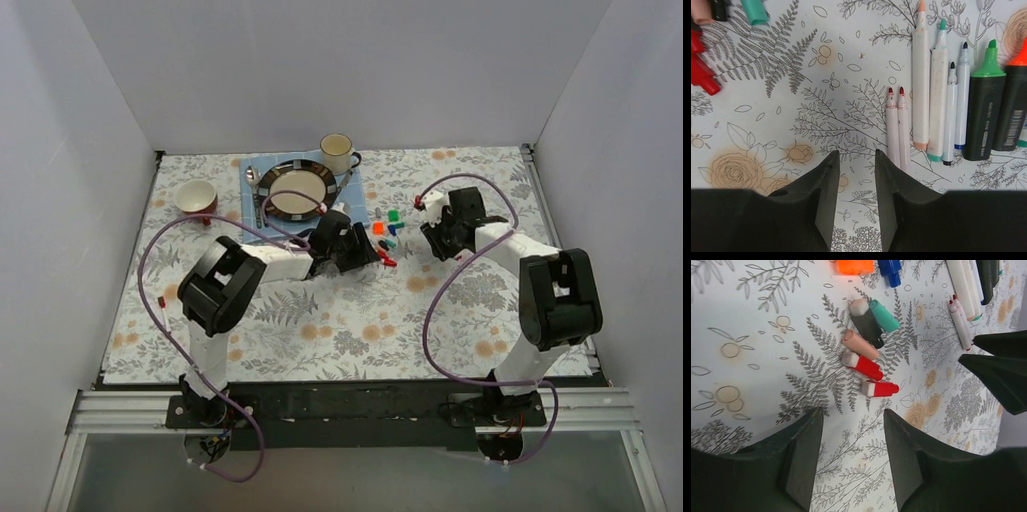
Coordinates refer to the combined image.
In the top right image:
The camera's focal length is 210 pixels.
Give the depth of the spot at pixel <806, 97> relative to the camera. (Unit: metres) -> 0.160 m
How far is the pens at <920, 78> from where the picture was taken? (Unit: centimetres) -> 15.9 cm
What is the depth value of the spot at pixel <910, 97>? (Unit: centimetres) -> 17.0 cm
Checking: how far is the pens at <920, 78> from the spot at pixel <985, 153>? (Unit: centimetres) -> 8.9 cm
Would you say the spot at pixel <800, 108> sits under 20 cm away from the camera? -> Yes
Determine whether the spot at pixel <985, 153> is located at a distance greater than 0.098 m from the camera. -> Yes
